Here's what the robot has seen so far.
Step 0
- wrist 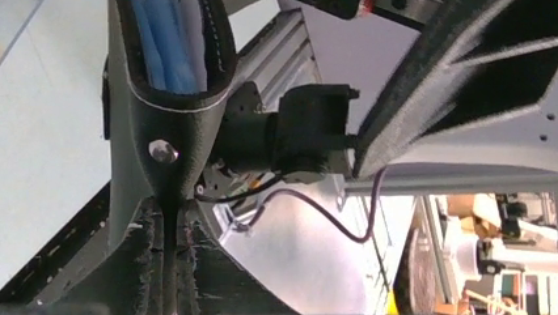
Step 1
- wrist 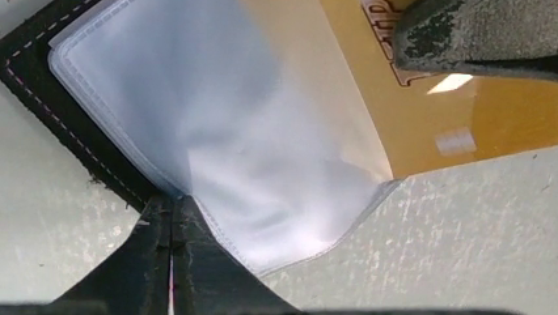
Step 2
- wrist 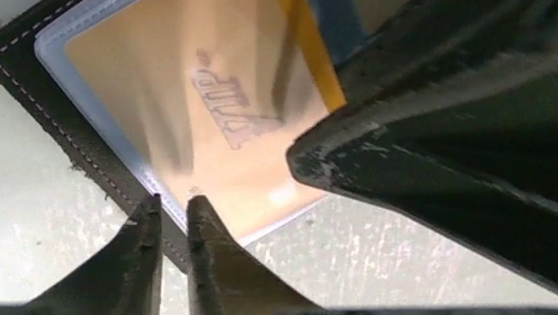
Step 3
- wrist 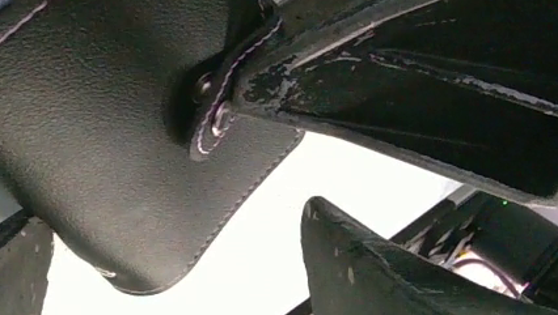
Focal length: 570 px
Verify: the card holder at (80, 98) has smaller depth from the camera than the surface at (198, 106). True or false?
true
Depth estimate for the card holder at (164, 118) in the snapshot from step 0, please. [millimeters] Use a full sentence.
Seen from the camera, the card holder at (164, 118) in the snapshot from step 0 lies at a depth of 115 millimetres.
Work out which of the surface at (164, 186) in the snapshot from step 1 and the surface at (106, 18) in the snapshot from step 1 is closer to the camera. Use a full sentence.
The nearer to the camera, of the surface at (164, 186) in the snapshot from step 1 and the surface at (106, 18) in the snapshot from step 1, is the surface at (106, 18) in the snapshot from step 1.
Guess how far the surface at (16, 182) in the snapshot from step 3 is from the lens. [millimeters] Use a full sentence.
The surface at (16, 182) in the snapshot from step 3 appears at a camera distance of 111 millimetres.
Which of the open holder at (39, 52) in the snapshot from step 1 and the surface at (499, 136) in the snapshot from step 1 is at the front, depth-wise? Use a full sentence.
The nearer to the camera, of the open holder at (39, 52) in the snapshot from step 1 and the surface at (499, 136) in the snapshot from step 1, is the open holder at (39, 52) in the snapshot from step 1.
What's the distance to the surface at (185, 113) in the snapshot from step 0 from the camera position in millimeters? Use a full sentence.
The distance from the camera to the surface at (185, 113) in the snapshot from step 0 is 115 millimetres.
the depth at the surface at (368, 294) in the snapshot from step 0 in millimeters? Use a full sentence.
The picture puts the surface at (368, 294) in the snapshot from step 0 at a depth of 1028 millimetres.
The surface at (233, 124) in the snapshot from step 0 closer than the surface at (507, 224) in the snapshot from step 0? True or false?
true
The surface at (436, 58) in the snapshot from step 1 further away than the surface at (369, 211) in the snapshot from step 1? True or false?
false
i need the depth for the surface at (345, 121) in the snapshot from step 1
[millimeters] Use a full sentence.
Looking through the camera, the surface at (345, 121) in the snapshot from step 1 is about 143 millimetres away.
